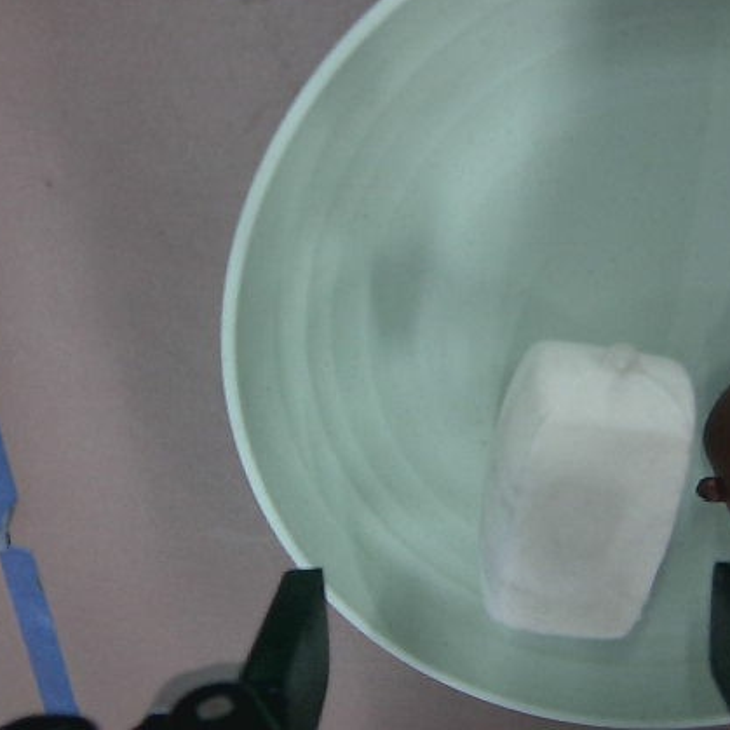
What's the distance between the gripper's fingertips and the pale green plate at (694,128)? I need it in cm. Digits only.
10.5
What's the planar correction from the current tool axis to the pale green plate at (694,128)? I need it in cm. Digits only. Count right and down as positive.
(3.8, -9.5)
